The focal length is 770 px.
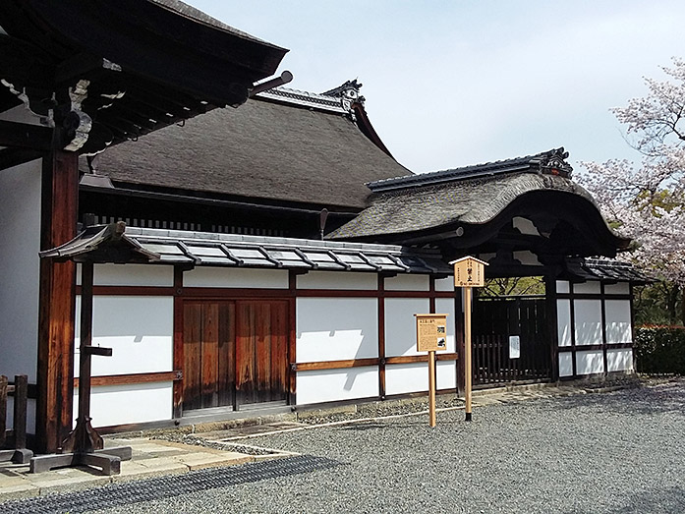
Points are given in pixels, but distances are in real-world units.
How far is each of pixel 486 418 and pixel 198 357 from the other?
3681mm

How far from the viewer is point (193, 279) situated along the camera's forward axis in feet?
28.2

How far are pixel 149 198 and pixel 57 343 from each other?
390 centimetres

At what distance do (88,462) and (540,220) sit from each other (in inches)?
323

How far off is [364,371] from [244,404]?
1884 mm

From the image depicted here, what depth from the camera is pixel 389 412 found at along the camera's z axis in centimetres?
1022

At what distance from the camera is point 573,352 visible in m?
13.6

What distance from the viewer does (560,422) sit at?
926cm

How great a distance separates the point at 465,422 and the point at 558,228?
5.00m

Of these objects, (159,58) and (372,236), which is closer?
(159,58)

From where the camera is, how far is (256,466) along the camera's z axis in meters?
6.30

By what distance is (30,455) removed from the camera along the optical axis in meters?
6.05

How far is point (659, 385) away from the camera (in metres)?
13.8

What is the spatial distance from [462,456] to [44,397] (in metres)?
3.61

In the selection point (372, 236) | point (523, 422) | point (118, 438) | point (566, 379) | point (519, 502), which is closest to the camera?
point (519, 502)

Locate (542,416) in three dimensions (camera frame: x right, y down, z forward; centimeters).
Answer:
(254, 203, 980)

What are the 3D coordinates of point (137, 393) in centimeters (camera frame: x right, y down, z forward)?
(-215, 143, 804)

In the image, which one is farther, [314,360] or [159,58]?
[314,360]

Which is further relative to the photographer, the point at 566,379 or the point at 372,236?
the point at 566,379

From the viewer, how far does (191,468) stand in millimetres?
6082

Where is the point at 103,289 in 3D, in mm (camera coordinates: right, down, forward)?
(-2436, 331, 7840)

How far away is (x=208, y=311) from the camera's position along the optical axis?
8.82 m

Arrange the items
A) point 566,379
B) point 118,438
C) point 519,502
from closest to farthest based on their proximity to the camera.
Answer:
1. point 519,502
2. point 118,438
3. point 566,379
